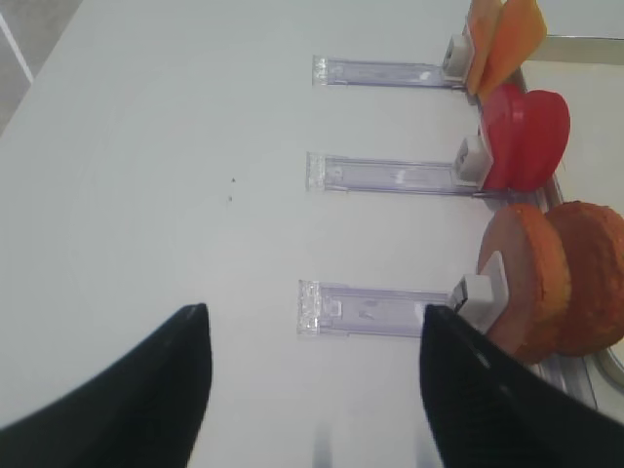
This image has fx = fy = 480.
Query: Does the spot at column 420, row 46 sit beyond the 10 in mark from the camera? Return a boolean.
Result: True
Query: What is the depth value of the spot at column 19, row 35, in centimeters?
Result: 53.4 cm
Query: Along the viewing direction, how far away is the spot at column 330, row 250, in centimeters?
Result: 36.9 cm
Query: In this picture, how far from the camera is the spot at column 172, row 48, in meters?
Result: 0.513 m
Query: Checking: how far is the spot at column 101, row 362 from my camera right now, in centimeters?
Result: 31.7 cm
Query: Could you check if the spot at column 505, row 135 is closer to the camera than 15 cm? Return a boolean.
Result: False
